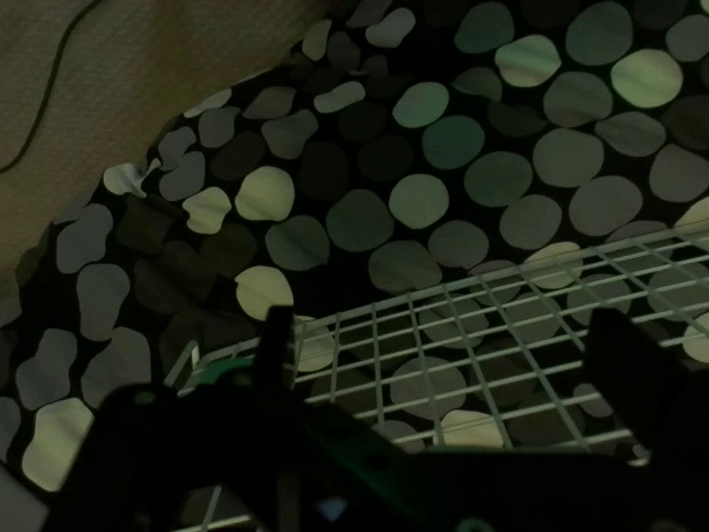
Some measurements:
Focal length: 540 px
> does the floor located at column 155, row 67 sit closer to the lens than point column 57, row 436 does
No.
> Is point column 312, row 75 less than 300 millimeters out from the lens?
No.
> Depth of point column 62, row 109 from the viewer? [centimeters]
Estimated at 109.6 centimeters.
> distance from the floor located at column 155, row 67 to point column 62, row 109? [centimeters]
Around 21.9 centimeters, point to point.
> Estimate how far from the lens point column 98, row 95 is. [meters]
Maybe 1.087 meters.
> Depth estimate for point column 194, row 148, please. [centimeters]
It's 51.0 centimeters away.
